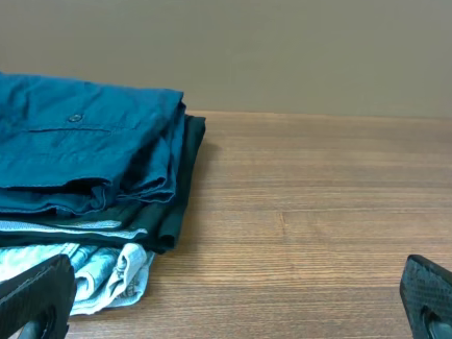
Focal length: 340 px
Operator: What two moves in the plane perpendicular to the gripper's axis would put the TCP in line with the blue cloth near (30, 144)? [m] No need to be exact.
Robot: Left by 0.20 m, down by 0.06 m.
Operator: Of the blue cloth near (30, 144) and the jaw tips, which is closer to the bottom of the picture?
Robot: The jaw tips.
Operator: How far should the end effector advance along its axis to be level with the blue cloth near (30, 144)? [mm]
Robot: 224 mm.
